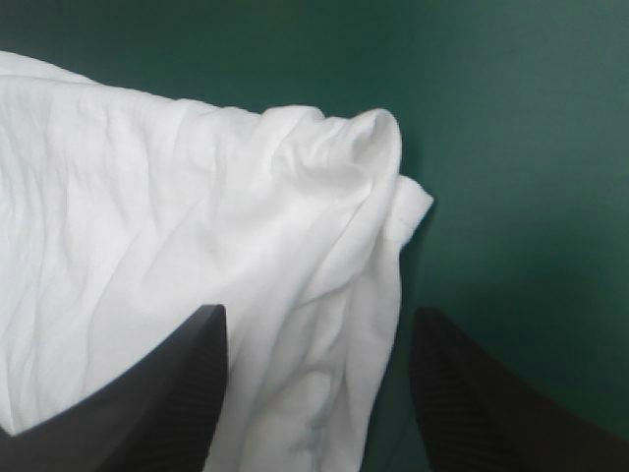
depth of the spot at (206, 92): 20.6 cm
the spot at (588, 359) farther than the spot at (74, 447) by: 7.4 cm
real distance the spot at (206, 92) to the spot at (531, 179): 13.2 cm
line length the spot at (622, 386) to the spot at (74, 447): 13.5 cm
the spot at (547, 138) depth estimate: 14.7 cm
